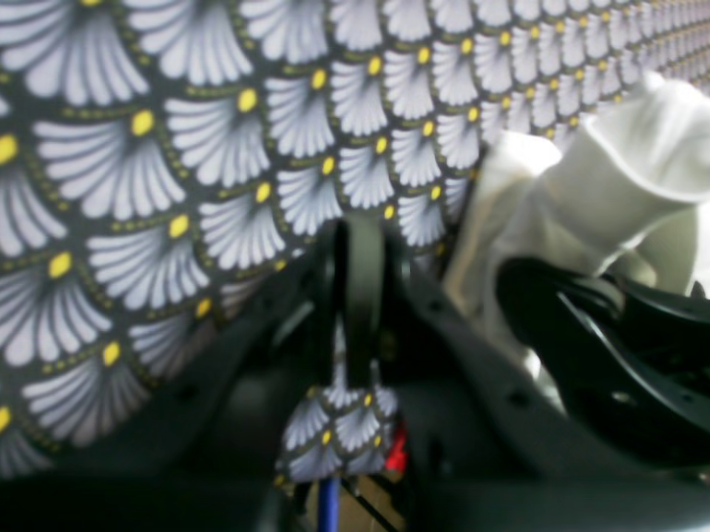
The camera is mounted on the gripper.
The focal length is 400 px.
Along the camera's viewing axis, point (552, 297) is 16 centimetres out.
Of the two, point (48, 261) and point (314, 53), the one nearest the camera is point (48, 261).
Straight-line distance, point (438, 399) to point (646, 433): 12 centimetres.
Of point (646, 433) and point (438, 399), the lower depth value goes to point (438, 399).
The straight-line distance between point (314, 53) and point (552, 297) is 13 centimetres.
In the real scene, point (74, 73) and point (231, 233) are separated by 5 centimetres, point to point.
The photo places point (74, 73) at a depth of 9 centimetres.
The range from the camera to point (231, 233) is 12 centimetres.
